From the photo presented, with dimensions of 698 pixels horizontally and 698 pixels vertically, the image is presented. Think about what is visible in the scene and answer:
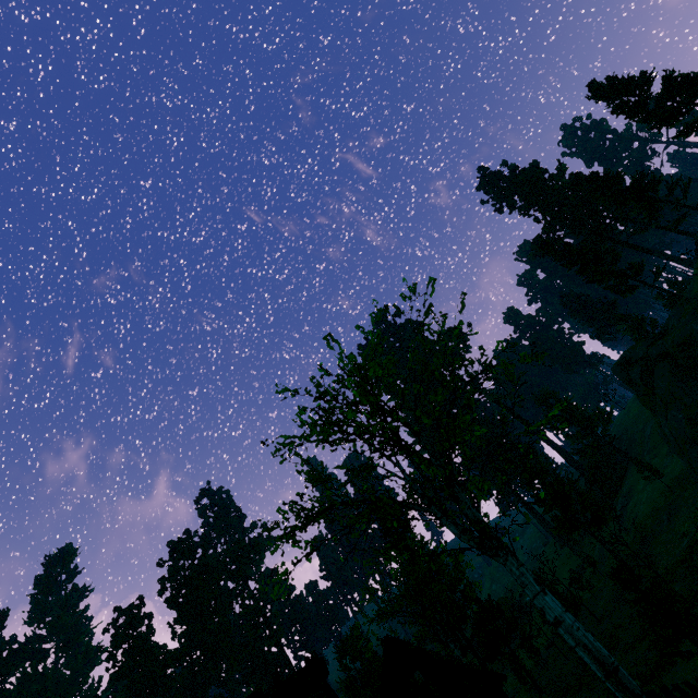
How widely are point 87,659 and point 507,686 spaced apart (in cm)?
8219

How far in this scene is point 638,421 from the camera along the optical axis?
2295 inches

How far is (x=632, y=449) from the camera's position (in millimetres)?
56500

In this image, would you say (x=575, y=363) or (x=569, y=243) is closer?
(x=569, y=243)

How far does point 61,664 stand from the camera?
243ft

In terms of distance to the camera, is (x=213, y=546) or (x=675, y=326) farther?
(x=213, y=546)

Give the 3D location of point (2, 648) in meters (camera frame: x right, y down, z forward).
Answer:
(-71.87, 62.14, 72.44)

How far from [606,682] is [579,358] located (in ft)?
267

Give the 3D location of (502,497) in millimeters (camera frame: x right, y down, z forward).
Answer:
(29445, 28606, 67062)

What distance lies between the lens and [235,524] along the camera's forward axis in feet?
249

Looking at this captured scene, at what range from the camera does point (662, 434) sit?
113 ft

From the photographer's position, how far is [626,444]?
195 ft

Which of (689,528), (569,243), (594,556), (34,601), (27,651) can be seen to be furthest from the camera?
(34,601)

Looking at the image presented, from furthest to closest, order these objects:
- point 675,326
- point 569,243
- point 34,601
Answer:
point 34,601 > point 569,243 > point 675,326

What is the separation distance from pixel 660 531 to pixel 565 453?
34088 millimetres

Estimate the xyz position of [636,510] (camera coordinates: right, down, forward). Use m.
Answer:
(33.48, 18.87, 40.66)

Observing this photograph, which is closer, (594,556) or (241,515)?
(594,556)

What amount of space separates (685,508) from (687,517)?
366cm

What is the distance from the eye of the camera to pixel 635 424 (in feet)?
193

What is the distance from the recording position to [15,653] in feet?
230

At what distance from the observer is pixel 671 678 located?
1508 cm

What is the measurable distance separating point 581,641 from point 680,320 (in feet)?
122

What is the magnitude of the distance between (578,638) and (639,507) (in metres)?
41.4
